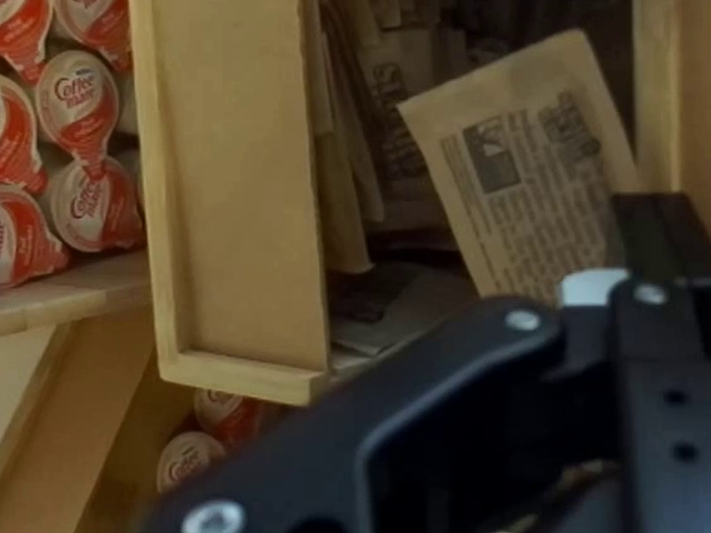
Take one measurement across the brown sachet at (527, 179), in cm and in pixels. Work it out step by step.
True size ≈ 4.0 cm
Opposite edges: (446, 214), (626, 138)
Size in the image = sqrt((626 - 446)^2 + (214 - 138)^2) = 195 px
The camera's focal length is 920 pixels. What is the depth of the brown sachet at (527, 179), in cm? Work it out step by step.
Distance = focal length * true size / size in the image = 920 * 4.0 / 195 = 18.9 cm
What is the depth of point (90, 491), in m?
0.33
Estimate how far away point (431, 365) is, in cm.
11.0
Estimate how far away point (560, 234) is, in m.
0.19
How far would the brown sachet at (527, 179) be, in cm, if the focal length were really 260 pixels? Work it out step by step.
Distance = focal length * true size / size in the image = 260 * 4.0 / 195 = 5.3 cm
